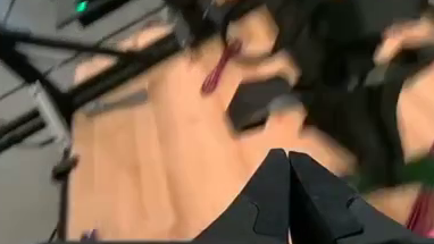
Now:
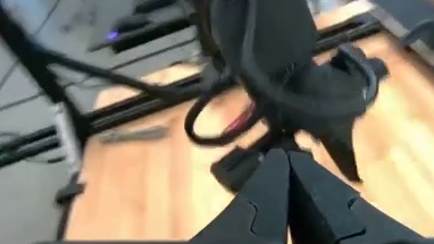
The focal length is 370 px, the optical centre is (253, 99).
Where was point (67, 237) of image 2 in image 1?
[71, 208]
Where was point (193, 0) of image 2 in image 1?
moved
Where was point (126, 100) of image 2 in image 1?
[103, 70]
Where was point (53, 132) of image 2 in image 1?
[37, 113]
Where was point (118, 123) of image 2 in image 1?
[100, 93]
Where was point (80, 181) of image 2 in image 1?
[72, 154]
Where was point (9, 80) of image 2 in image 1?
out of view
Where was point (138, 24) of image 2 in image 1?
out of view
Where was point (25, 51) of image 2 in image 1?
out of view
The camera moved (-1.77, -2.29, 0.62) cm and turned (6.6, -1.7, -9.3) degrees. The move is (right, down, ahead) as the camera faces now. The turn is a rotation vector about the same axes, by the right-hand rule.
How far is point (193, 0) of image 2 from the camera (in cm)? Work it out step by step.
Same point in image 1: it moved, so can't triangulate
Depth by eye ~ 28.8 cm
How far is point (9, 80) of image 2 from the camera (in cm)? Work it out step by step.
Same point in image 1: out of view, so can't triangulate
Depth by eye ~ 320.2 cm
